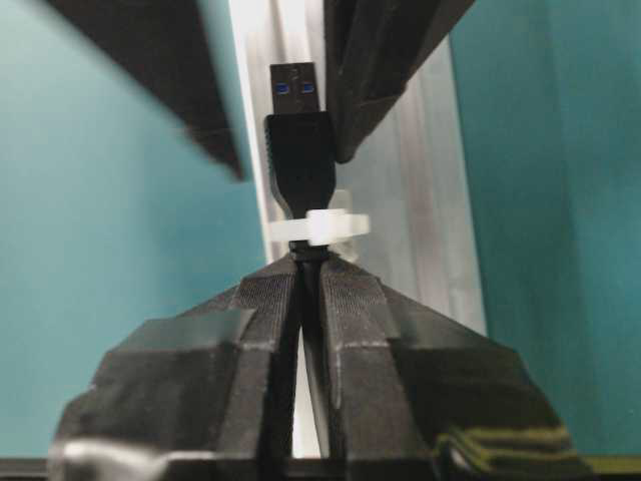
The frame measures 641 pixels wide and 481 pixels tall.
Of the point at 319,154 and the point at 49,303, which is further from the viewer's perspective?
the point at 49,303

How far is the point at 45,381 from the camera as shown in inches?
8.39

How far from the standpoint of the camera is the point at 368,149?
0.205 metres

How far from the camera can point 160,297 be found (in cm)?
21.5

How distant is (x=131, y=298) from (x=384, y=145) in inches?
3.77

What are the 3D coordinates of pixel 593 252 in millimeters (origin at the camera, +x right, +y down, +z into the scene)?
(94, 1, 221)

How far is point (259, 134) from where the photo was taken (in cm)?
21.1

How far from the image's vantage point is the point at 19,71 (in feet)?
0.687

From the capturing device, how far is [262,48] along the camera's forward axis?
20.6 centimetres

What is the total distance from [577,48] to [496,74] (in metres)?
0.029

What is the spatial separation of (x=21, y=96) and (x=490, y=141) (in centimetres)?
15.4

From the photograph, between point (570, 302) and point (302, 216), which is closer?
point (302, 216)

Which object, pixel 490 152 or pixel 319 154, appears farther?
pixel 490 152

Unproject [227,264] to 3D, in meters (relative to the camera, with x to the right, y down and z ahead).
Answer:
(-0.029, 0.005, 0.215)

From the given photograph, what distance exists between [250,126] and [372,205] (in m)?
0.047

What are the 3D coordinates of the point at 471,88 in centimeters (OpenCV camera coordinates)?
(5.1, -5.4, 21.6)

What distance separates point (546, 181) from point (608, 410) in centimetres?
8.1

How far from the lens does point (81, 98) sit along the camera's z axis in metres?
0.211

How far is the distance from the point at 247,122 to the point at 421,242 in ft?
0.223

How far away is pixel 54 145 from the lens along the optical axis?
0.211m

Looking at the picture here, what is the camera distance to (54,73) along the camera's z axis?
0.210 meters
